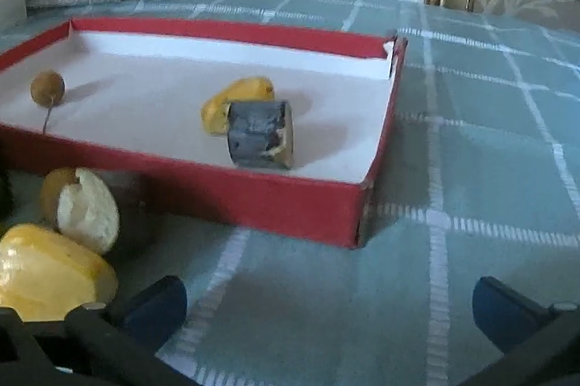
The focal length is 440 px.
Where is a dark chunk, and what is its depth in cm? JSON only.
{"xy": [259, 134], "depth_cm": 20.9}
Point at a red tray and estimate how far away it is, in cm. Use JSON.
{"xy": [249, 193], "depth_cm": 17.6}
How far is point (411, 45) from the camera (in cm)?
42.5
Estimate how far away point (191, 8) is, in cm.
49.3
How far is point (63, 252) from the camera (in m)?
0.131
